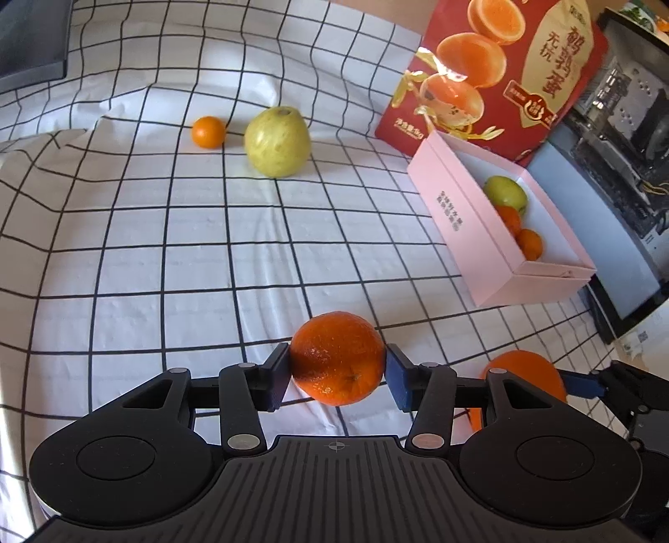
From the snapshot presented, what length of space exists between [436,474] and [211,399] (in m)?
0.069

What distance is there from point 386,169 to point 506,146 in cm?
19.0

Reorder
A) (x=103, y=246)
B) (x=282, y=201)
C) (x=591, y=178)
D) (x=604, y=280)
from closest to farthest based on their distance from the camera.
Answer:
(x=103, y=246), (x=282, y=201), (x=604, y=280), (x=591, y=178)

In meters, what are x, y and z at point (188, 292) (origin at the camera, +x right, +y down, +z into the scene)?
(-0.092, 0.011, 0.181)

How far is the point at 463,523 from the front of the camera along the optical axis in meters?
0.036

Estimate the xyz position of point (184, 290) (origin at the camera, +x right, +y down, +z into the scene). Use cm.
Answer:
(-9.5, 0.9, 18.1)

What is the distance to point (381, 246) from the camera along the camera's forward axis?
26.7 centimetres

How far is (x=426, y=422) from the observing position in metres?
0.068

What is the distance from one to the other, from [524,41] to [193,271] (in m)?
0.435

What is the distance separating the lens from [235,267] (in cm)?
20.4

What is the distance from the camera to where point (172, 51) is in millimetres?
226

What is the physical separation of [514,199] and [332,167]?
0.763 ft

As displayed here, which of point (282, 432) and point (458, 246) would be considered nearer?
point (282, 432)

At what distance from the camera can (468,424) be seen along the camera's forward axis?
0.185m

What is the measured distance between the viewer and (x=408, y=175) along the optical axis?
36.5 centimetres

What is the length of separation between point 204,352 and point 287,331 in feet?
0.175

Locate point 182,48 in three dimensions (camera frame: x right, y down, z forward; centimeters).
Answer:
(-15.5, -23.1, 22.7)

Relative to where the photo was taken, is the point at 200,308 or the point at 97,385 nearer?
the point at 97,385

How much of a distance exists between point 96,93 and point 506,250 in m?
0.422

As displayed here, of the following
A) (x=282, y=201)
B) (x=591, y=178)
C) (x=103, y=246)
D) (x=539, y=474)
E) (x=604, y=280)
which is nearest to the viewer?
(x=539, y=474)

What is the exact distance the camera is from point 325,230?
0.834 ft

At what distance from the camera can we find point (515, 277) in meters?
0.230

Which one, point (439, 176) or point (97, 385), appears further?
point (439, 176)
